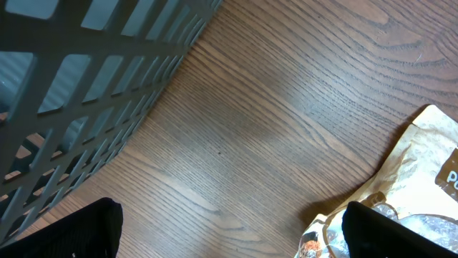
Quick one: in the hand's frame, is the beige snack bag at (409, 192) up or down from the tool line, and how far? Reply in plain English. Shift 0.086 m down.
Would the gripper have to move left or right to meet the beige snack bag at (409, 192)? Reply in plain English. right
